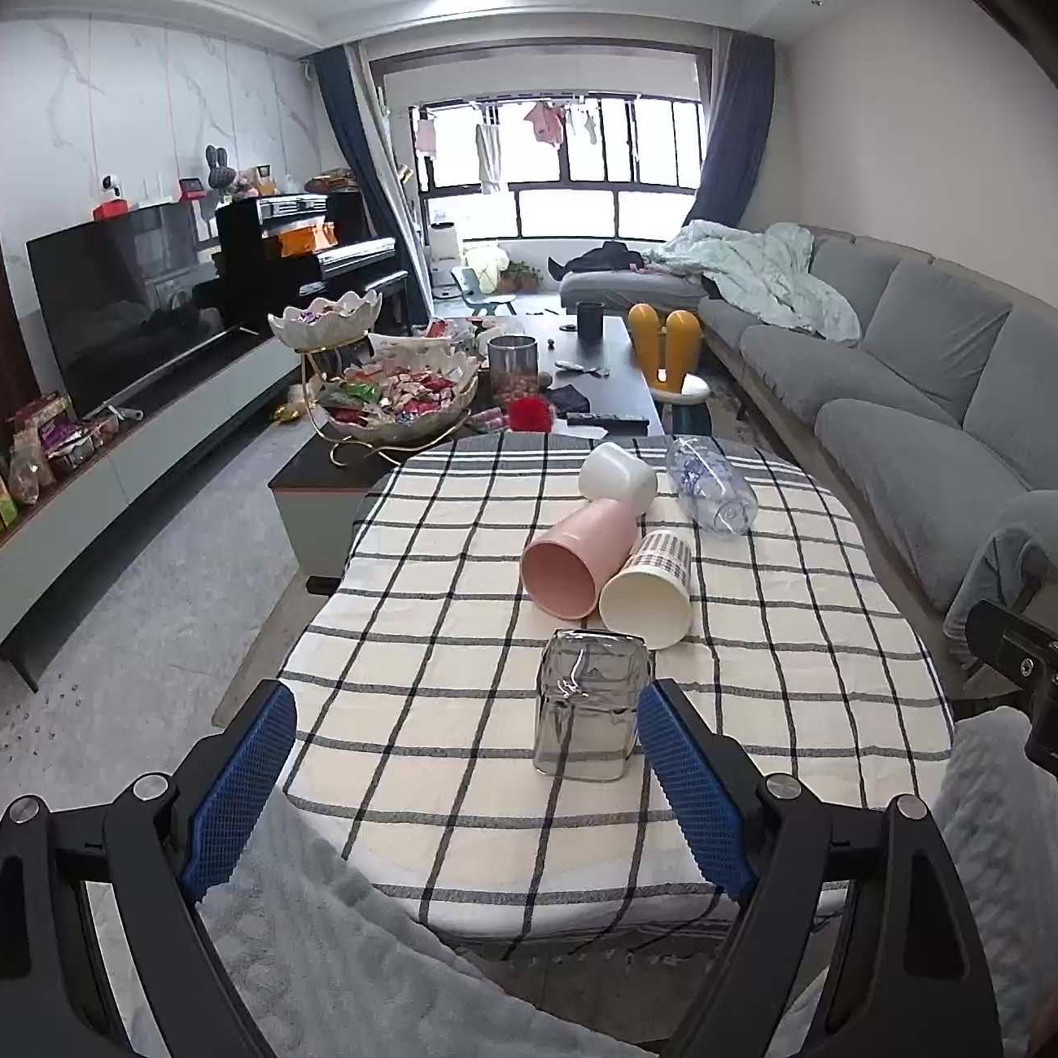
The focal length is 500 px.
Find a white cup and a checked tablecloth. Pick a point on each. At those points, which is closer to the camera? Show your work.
White cup: pixel (619, 483), depth ≈ 48.2 cm
Checked tablecloth: pixel (782, 667), depth ≈ 34.1 cm
Compare the depths: 34.1 < 48.2
Closer to the camera: checked tablecloth
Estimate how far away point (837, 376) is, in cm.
108.5
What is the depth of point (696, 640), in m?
0.377
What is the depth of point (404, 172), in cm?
321.1
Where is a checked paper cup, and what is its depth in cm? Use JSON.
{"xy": [649, 588], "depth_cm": 35.3}
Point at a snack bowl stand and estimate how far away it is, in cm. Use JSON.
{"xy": [391, 391], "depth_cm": 84.5}
